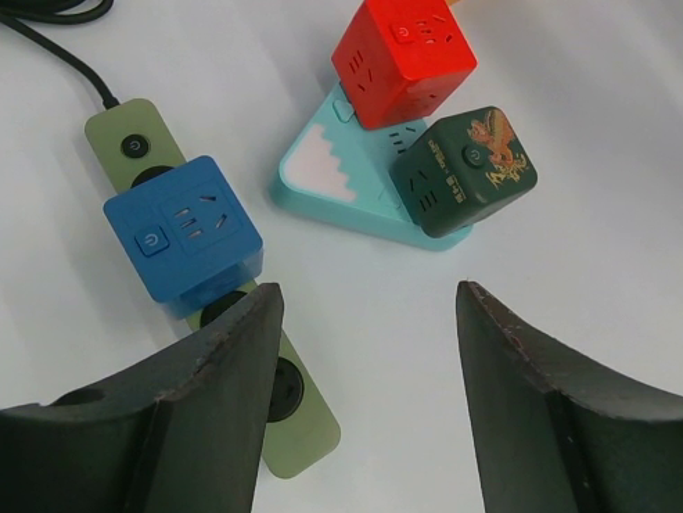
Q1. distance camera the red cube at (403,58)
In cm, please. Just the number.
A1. 30.5

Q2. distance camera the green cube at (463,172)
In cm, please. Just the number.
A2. 29.5

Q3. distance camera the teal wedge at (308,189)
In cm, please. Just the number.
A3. 33.7

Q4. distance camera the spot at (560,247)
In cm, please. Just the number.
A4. 39.8

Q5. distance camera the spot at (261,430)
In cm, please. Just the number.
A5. 12.9

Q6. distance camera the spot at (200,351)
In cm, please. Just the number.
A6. 9.8

